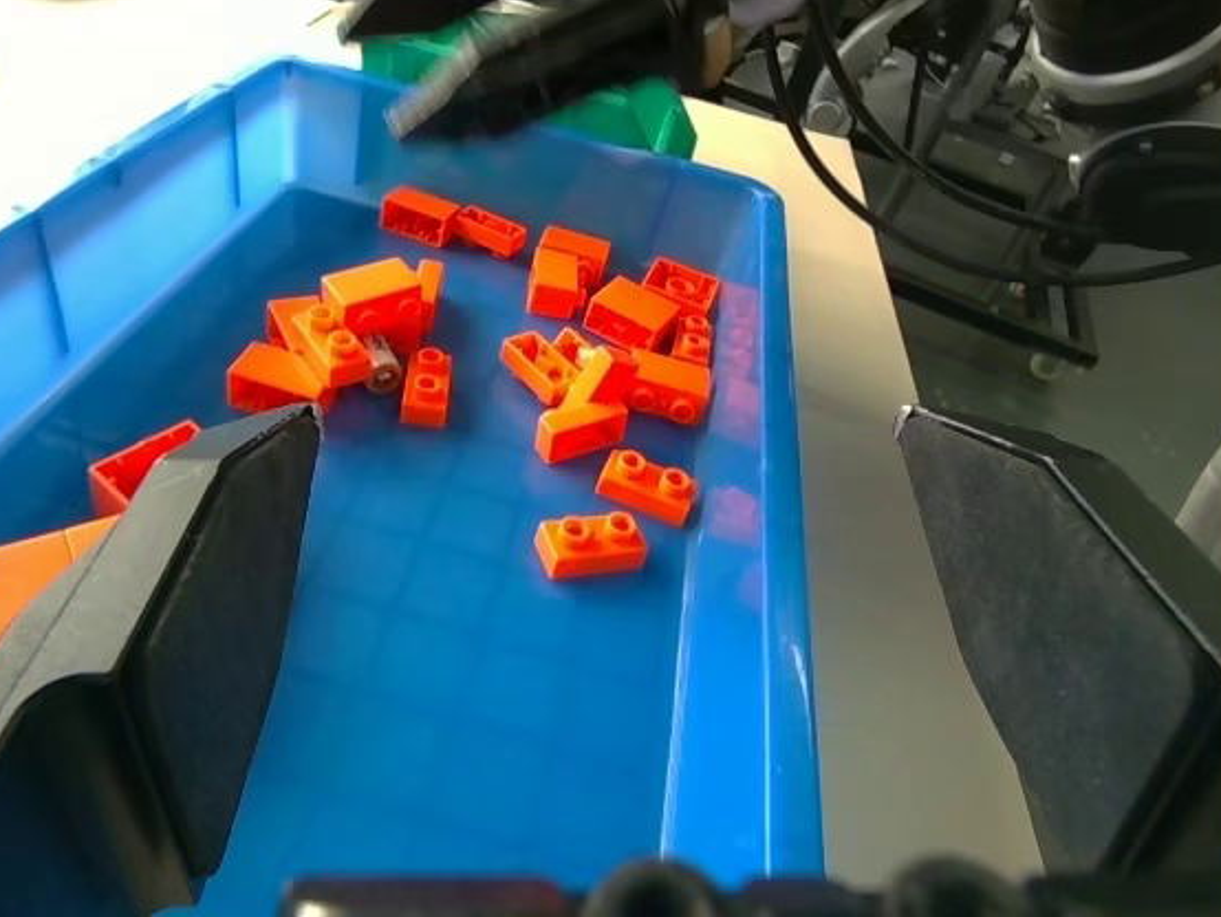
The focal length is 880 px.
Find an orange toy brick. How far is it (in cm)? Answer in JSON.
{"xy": [576, 547], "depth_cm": 25.1}
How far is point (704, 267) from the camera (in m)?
0.397
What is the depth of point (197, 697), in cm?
6.8
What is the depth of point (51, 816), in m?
0.058
